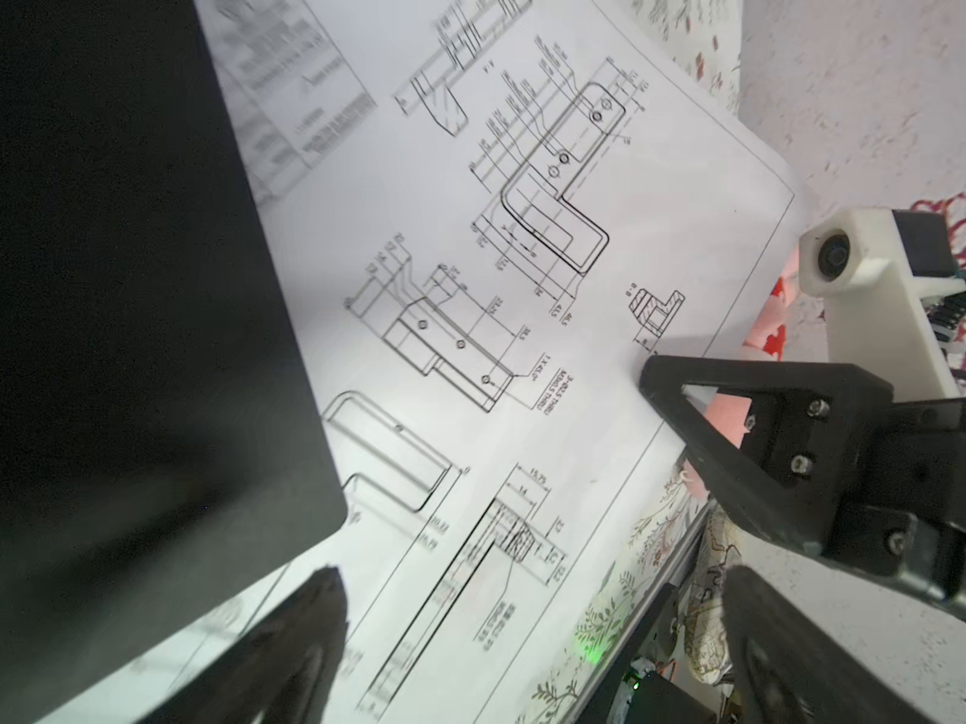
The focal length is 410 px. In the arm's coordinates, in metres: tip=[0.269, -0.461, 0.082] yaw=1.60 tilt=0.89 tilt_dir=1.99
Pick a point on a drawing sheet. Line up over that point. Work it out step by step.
Drawing sheet: pixel (530, 219)
Spot straight below the gripper: (380, 496)
Error right in the image ≈ 0.063 m
Error up in the image ≈ 0.090 m
Image right, in the arm's axes = (cos(yaw), sin(yaw)) = (cos(1.60), sin(1.60)) = (-0.029, 1.000)
Image up, in the arm's axes = (-sin(yaw), cos(yaw)) = (-1.000, -0.029)
Move = error right × image right + error up × image up = 0.063 × (-0.029, 1.000) + 0.090 × (-1.000, -0.029) = (-0.092, 0.060) m
Goal = tip + move = (0.269, -0.461) + (-0.092, 0.060) = (0.177, -0.401) m
Length of the move = √((-0.092)² + 0.060²) = 0.110 m
Lined up before the move (within 0.02 m)? 0.110 ≥ 0.02, so no
